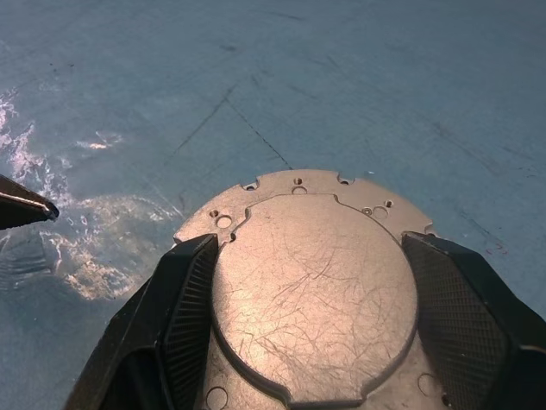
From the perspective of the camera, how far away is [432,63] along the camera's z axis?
0.25 metres

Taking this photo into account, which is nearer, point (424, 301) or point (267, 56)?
point (424, 301)

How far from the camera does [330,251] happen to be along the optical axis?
9.6cm

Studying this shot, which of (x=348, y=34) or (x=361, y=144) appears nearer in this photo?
(x=361, y=144)

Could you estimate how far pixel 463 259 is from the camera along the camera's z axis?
0.255 feet

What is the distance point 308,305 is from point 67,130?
0.20m

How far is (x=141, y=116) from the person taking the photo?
8.79 inches

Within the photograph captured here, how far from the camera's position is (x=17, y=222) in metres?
0.12

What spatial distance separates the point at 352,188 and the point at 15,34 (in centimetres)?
32.9

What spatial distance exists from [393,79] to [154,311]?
23.2cm

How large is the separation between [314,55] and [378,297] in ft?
0.72

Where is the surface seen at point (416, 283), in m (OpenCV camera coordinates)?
(0.039, 0.021, 0.092)

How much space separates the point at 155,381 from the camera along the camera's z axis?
0.204ft

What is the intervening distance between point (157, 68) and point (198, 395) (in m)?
0.24

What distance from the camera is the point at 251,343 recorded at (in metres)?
0.08

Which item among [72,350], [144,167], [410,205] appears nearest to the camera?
[410,205]

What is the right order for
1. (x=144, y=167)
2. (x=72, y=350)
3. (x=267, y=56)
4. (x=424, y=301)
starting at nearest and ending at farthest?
1. (x=424, y=301)
2. (x=72, y=350)
3. (x=144, y=167)
4. (x=267, y=56)

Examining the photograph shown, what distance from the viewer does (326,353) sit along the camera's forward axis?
0.260 ft

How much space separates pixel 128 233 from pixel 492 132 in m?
0.22

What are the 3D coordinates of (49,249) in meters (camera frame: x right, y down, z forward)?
(-0.107, 0.021, 0.160)

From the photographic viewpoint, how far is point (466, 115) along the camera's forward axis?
0.22 metres

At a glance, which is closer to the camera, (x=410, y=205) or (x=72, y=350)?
(x=410, y=205)

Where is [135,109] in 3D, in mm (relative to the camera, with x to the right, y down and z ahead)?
(-92, -65, 227)
